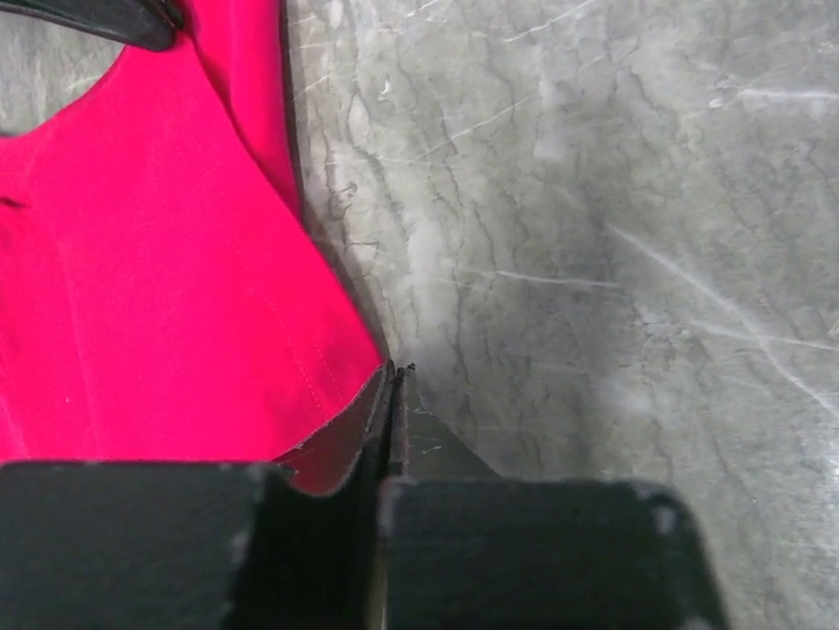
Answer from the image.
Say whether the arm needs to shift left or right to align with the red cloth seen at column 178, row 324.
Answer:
left
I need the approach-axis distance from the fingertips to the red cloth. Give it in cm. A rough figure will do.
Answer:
roughly 3 cm
